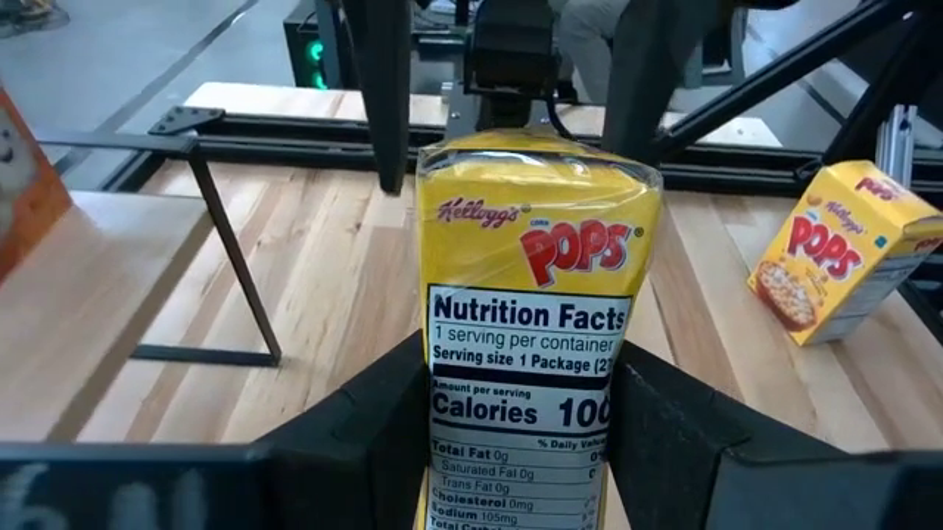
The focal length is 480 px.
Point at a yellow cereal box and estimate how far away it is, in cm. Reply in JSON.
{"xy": [862, 228], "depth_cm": 31.9}
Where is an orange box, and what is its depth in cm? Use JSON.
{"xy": [34, 196], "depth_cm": 21.2}
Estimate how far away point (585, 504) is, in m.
0.093
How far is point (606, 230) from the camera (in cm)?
7.9
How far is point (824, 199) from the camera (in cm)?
34.5
